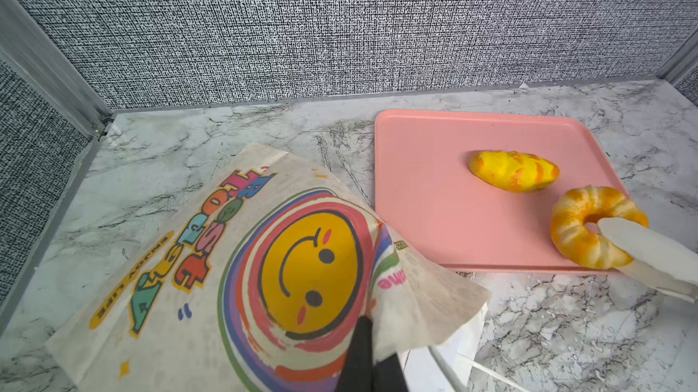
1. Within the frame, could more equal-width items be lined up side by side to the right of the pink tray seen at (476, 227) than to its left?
no
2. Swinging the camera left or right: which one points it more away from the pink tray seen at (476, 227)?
left
